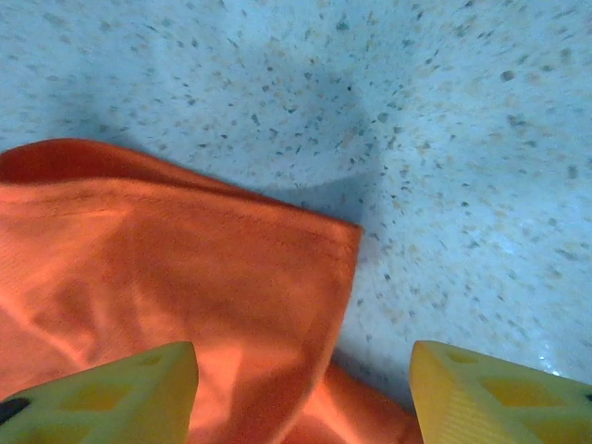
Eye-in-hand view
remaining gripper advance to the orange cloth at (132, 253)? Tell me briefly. Roughly 6.2 centimeters ahead of the tips.
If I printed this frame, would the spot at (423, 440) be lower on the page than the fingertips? Yes.
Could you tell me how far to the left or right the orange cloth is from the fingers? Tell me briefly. 7.1 centimeters left to line up with the orange cloth.
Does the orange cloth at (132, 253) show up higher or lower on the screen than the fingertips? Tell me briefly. The orange cloth at (132, 253) is higher in the frame.
